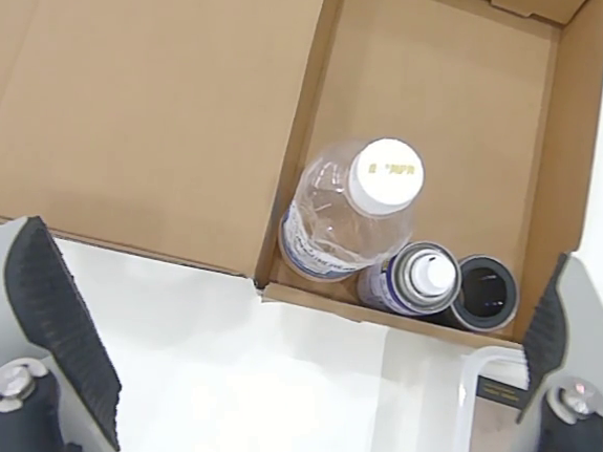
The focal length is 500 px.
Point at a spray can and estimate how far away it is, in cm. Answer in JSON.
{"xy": [422, 279], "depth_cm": 29.8}
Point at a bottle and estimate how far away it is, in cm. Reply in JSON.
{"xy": [332, 244], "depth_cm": 26.9}
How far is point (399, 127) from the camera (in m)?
0.414
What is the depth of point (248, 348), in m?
0.374
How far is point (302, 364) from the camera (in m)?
0.379
